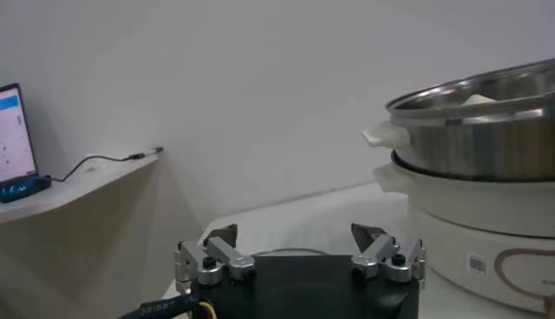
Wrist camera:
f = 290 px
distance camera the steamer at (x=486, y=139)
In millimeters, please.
249
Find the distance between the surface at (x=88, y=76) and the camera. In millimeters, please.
710
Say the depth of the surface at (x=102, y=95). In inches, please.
28.3
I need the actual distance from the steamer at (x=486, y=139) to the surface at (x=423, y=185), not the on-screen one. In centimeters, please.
9.1
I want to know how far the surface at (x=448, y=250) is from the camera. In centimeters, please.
32.2
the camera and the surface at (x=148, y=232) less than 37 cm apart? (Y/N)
N
